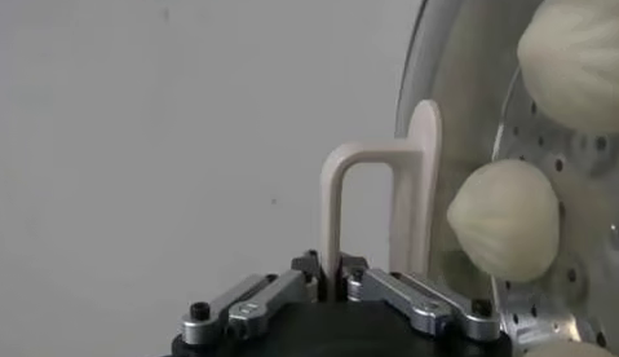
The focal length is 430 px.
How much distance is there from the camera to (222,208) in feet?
1.784

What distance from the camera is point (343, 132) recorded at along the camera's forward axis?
1.723 feet

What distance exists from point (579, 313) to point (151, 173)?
0.460 m

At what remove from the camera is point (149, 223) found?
21.41 inches

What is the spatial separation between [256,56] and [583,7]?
0.382 m

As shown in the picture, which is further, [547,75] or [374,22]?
[374,22]

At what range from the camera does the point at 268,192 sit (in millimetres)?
541

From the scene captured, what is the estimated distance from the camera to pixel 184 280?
56.7cm

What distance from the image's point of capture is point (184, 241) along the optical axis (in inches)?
21.74

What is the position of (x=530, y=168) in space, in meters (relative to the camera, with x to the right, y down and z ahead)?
(0.131, -0.006, 0.252)

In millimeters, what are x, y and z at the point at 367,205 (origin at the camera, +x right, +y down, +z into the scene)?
(75, 34, 552)

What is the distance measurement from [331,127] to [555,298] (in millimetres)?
327

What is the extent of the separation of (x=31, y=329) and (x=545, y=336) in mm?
621

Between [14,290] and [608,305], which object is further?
[14,290]

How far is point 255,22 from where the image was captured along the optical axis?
0.487m

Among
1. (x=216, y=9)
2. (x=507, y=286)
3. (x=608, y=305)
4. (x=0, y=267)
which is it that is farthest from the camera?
(x=0, y=267)

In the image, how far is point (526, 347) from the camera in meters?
0.273

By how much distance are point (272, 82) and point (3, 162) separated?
34.8cm

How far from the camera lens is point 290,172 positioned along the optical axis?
536 mm

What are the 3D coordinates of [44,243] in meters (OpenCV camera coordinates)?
(-0.343, 0.084, 0.546)

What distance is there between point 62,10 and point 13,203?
0.815 ft

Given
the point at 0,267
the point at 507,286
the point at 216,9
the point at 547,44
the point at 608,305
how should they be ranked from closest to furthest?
the point at 547,44 < the point at 608,305 < the point at 507,286 < the point at 216,9 < the point at 0,267
